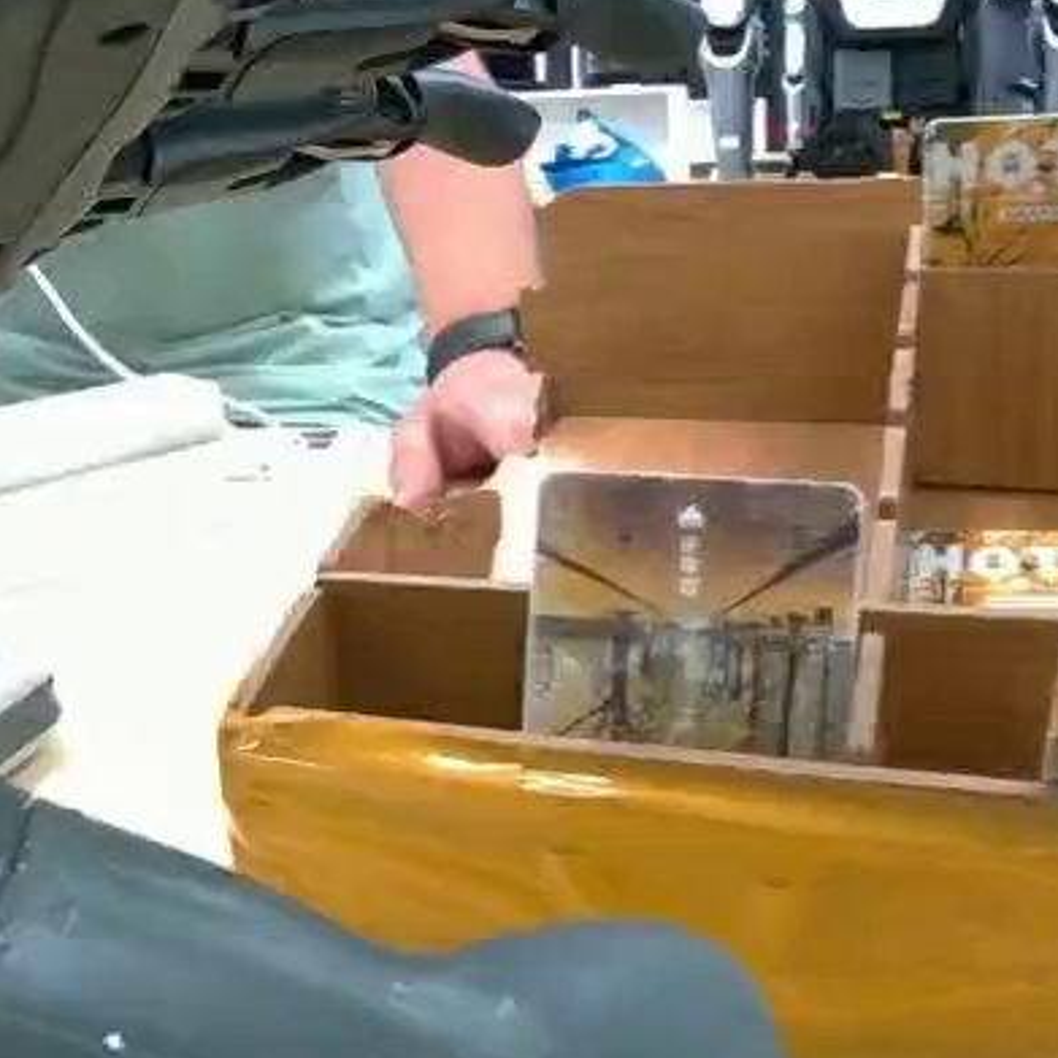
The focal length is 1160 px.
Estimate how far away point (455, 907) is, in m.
0.187
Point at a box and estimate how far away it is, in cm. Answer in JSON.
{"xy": [1021, 948], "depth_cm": 16.6}
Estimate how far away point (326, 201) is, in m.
0.888
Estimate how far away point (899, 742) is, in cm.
19.5
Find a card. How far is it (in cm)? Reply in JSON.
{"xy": [694, 577], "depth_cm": 19.8}
